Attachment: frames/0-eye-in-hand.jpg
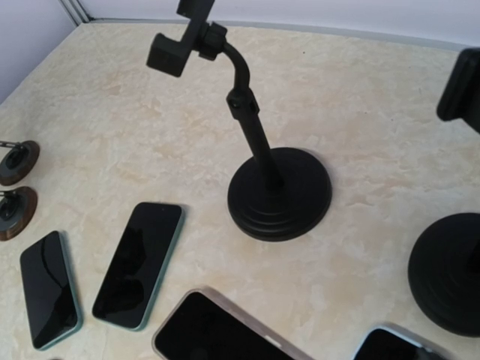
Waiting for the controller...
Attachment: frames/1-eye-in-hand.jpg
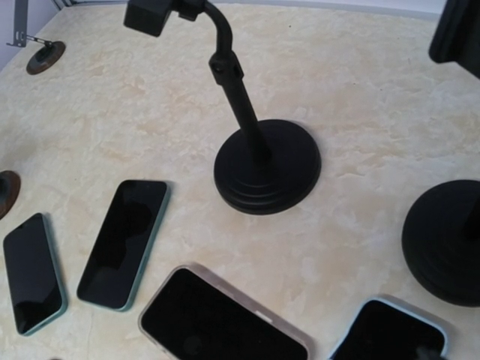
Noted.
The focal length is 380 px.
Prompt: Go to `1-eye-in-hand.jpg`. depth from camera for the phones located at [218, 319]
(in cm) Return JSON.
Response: {"value_cm": 31.6}

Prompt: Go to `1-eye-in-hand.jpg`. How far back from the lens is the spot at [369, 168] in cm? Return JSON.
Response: {"value_cm": 36.3}

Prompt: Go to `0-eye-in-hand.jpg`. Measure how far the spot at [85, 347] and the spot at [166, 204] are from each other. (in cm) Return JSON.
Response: {"value_cm": 18.3}

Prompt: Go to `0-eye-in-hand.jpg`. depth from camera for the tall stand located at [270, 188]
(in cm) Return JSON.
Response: {"value_cm": 38.9}

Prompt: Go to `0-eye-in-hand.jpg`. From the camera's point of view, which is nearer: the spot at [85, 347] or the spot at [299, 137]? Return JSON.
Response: {"value": "spot at [85, 347]"}

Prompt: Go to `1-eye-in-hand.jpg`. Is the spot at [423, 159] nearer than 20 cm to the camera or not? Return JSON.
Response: {"value": false}

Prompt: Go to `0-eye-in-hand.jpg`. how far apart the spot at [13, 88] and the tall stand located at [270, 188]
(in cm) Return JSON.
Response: {"value_cm": 75.6}

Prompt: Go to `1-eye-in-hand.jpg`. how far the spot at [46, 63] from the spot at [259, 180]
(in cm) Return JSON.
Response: {"value_cm": 54.9}

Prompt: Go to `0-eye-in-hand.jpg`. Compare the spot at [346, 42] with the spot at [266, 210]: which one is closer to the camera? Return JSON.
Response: {"value": "spot at [266, 210]"}

